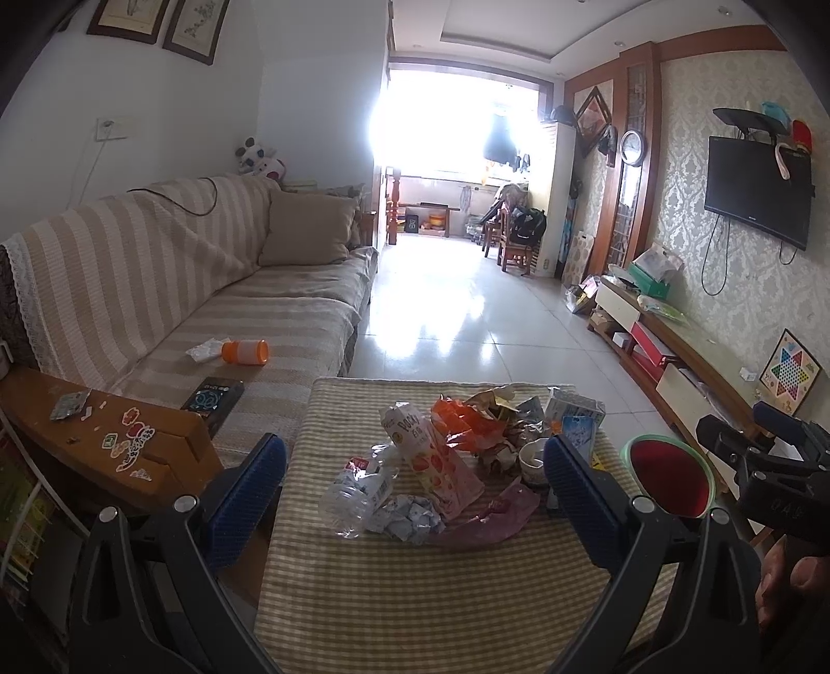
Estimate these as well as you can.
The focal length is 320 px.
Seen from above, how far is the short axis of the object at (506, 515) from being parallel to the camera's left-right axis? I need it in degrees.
around 56°
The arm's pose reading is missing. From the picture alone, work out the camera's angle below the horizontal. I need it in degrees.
around 27°
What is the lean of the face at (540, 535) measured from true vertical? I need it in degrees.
around 90°
